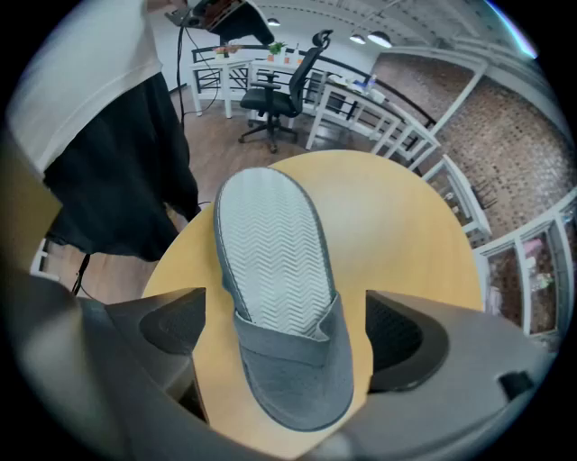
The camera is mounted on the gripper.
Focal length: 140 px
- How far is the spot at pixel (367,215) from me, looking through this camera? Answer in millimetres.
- Maybe 200 mm.
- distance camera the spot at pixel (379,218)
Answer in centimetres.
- The camera is 20.2 cm from the spot at pixel (379,218).
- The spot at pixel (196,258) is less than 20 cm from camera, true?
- yes
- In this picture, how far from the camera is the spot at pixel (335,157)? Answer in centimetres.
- About 24.7 cm from the camera.
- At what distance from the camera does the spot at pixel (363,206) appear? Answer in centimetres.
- Roughly 20.7 cm from the viewpoint.
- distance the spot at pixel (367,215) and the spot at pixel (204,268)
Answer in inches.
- 9.6 in
